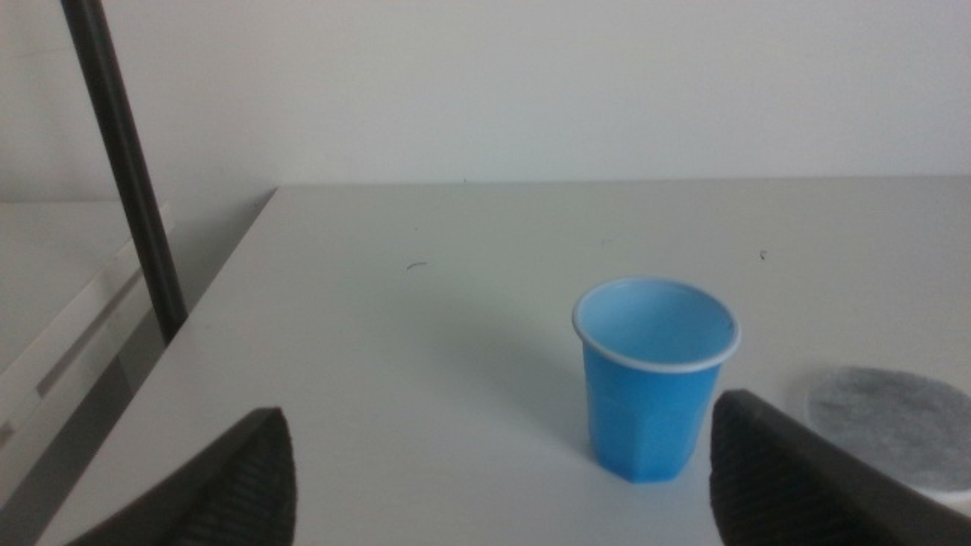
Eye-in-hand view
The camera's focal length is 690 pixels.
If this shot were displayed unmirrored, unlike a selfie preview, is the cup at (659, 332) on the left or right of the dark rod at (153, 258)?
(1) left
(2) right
(2) right
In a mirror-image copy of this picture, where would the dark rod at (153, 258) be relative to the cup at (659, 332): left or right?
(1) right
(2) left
(1) right
